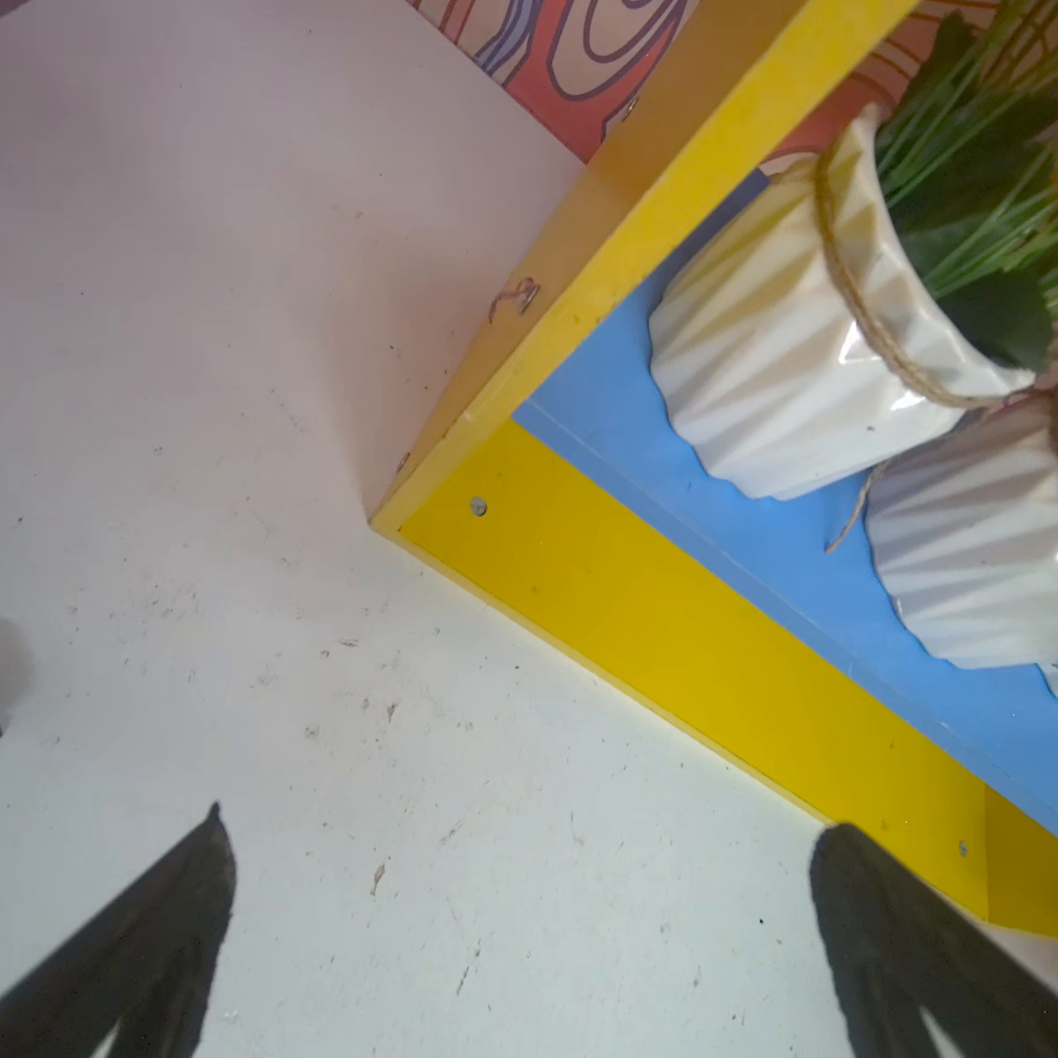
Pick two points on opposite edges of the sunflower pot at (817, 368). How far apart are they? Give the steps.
True size: about 8.2 cm
Edge pixels: (740, 214), (887, 458)
Size in pixels = sqrt((887 - 740)^2 + (458 - 214)^2) = 285 px
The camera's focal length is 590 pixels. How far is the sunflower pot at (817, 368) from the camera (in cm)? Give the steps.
Depth = focal length * true size / size in pixels = 590 * 8.2 / 285 = 17.0 cm
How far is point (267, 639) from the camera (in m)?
0.255
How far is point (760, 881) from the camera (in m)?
0.342
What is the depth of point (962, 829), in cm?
43.0
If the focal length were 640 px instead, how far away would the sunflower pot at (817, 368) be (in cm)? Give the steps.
Depth = focal length * true size / size in pixels = 640 * 8.2 / 285 = 18.4 cm
